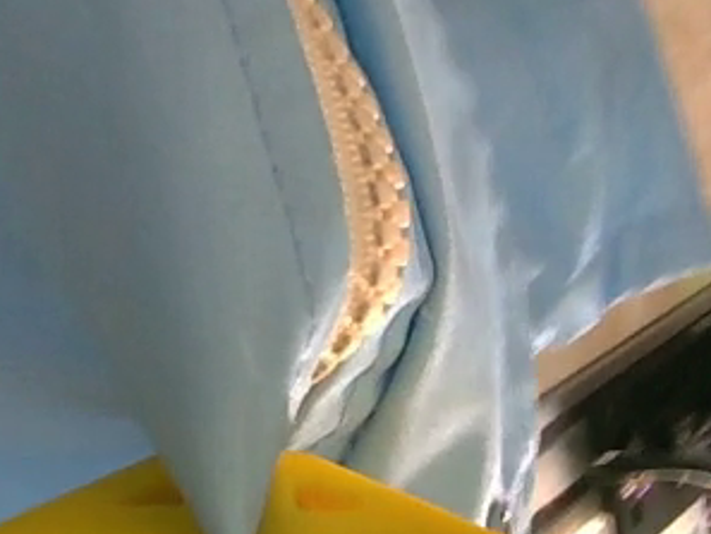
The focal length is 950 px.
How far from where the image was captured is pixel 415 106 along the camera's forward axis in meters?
0.26

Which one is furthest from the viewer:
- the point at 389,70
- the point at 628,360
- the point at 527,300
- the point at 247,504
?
the point at 628,360

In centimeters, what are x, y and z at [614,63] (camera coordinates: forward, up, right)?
(35.4, 7.5, 9.5)

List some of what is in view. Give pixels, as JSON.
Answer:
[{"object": "pale zipper strip", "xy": [329, 85]}]

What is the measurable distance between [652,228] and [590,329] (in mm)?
47

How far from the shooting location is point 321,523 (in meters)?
0.08

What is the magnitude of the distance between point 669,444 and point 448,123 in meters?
0.21

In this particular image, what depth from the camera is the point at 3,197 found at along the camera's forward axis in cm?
19.7

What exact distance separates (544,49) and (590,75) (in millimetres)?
23

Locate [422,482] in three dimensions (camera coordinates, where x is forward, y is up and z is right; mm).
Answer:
(263, -56, 17)

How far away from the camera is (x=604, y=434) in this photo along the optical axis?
407 millimetres

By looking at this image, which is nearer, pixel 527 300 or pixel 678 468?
pixel 527 300

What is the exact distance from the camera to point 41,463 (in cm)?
21.0

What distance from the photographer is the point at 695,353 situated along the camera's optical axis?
442 mm

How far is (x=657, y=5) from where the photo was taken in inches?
16.42

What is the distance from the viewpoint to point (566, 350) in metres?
0.39

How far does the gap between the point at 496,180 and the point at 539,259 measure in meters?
0.03

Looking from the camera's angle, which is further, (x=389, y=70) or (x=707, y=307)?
(x=707, y=307)
